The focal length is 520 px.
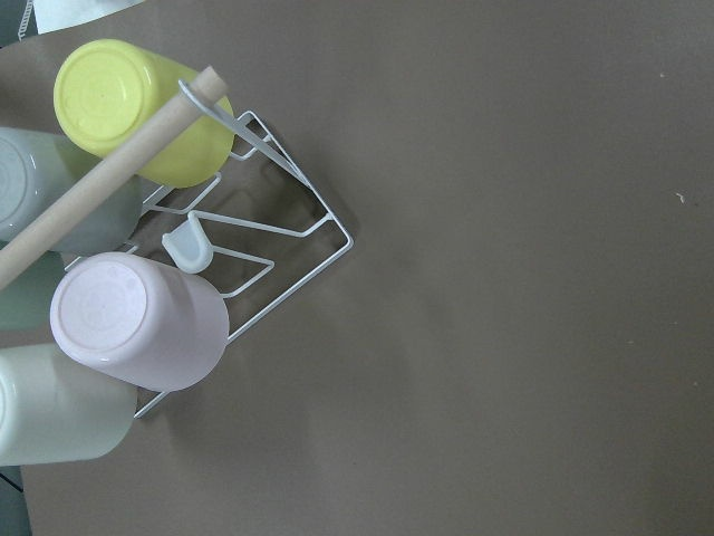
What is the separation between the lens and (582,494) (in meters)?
0.356

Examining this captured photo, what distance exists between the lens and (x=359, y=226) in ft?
1.282

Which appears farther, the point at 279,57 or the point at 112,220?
the point at 279,57

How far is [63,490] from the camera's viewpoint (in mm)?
421

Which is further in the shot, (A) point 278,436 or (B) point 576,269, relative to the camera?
(A) point 278,436

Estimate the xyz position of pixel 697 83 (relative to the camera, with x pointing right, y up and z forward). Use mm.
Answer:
(235, 130, 356)

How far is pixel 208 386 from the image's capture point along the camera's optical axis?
40.4 centimetres

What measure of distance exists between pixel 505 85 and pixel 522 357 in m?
0.197

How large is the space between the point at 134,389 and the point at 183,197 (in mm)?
160

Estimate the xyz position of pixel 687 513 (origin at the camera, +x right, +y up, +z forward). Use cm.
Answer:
(22.1, -16.2, 34.5)

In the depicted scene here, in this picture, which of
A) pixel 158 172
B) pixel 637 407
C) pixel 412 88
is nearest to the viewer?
pixel 158 172

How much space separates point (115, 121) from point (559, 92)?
29.3 centimetres

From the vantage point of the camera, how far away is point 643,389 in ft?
1.159

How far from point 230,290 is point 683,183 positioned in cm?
33.4

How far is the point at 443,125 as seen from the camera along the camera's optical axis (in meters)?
0.384

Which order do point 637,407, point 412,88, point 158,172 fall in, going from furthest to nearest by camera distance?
point 412,88
point 637,407
point 158,172

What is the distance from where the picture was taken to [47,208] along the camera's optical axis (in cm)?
26.4

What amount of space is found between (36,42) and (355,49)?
280mm

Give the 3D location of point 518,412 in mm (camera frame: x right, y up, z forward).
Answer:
(113, -100, 366)

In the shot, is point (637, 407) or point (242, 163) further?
point (242, 163)

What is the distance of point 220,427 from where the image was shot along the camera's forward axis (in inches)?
15.81

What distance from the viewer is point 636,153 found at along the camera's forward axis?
1.184 feet

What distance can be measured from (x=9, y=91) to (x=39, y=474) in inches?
12.84
